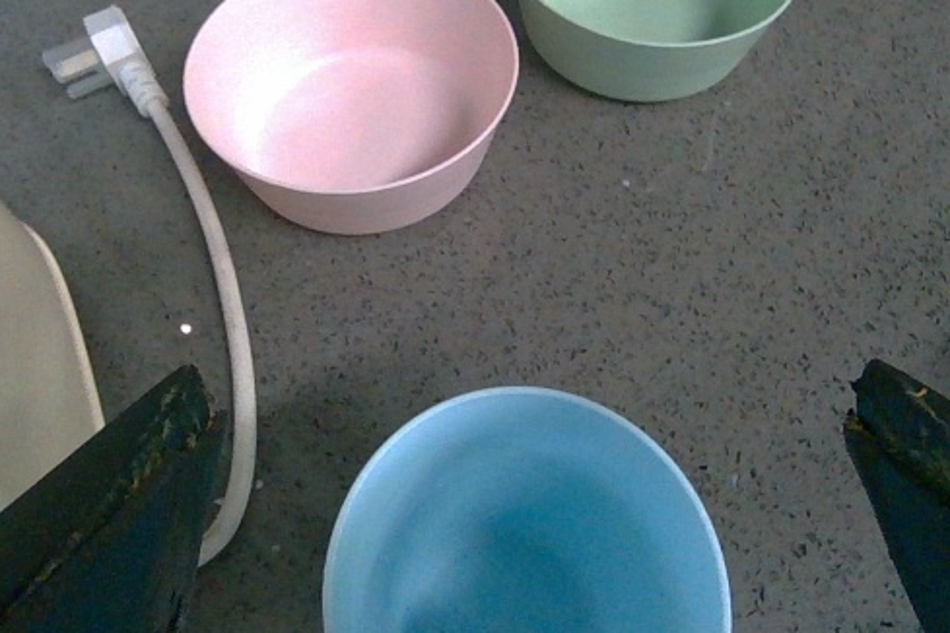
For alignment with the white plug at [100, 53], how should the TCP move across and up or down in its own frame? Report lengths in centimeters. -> left: 14.9, down: 3.1
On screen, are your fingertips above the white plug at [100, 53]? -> no
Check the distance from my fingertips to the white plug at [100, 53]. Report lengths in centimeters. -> 27.1
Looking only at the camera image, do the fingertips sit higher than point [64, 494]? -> yes
